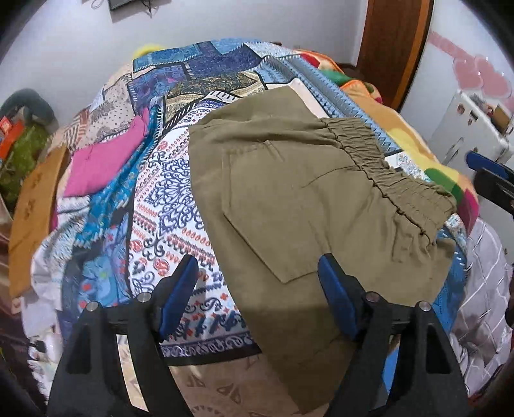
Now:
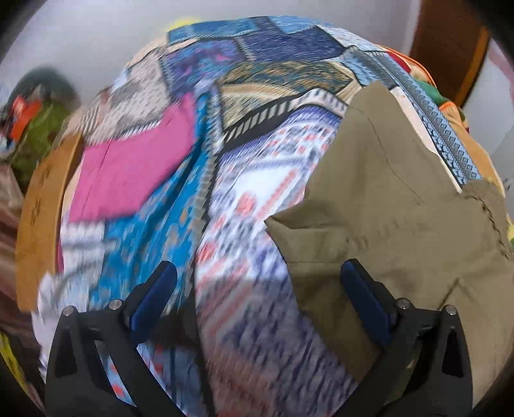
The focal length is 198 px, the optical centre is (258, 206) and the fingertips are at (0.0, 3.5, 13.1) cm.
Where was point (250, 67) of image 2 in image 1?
[183, 84]
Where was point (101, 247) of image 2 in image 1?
[87, 207]
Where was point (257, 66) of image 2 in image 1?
[187, 83]
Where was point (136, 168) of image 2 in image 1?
[111, 156]
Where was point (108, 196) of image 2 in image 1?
[92, 175]
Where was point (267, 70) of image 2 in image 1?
[191, 85]
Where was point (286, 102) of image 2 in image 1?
[196, 102]
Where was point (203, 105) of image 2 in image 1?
[154, 112]
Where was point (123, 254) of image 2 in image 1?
[101, 202]
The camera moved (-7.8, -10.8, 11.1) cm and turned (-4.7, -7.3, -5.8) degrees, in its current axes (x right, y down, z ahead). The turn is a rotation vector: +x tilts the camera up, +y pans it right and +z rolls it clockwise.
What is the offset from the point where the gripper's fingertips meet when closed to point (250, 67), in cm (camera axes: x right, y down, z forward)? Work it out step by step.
Same point in image 1: (183, 84)
Lens distortion: too large to triangulate
Depth by eye ≈ 21.6 cm
Right of the camera ≈ -1.0 cm
Down from the camera ≈ -18.6 cm
From the fingertips = (right, down, depth) - fingertips = (-1.0, -18.6, 21.6) - (0.0, 3.5, 13.1) = (-1.0, -22.1, 8.5) cm
Between the fingers? no
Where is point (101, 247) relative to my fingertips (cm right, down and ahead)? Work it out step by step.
Same point in image 1: (87, 207)
Lens distortion: too large to triangulate
Depth by eye ≈ 19.4 cm
Right of the camera ≈ -20.6 cm
Down from the camera ≈ 5.3 cm
From the fingertips = (right, down, depth) - fingertips = (-20.6, 5.3, 19.4) - (0.0, 3.5, 13.1) = (-20.6, 1.8, 6.3) cm
Between the fingers? no
